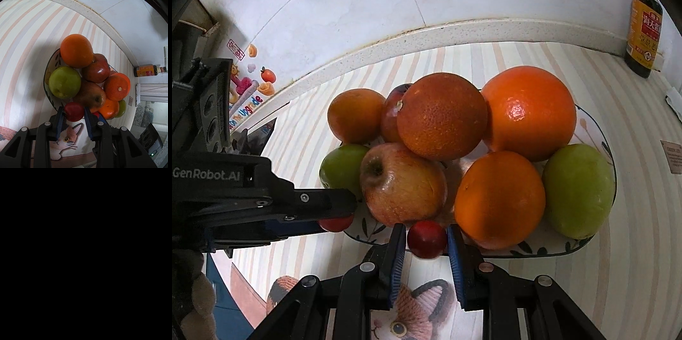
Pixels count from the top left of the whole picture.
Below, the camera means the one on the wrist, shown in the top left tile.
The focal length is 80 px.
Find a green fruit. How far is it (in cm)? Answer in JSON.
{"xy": [64, 82], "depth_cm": 11.2}
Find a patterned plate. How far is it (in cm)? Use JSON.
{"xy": [46, 77], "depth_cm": 12.9}
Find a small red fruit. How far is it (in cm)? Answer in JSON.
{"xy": [74, 112], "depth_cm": 10.9}
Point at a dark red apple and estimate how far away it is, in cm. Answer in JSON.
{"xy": [96, 68], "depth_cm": 14.0}
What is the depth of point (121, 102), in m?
0.198
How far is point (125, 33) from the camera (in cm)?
22.1
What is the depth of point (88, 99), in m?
0.130
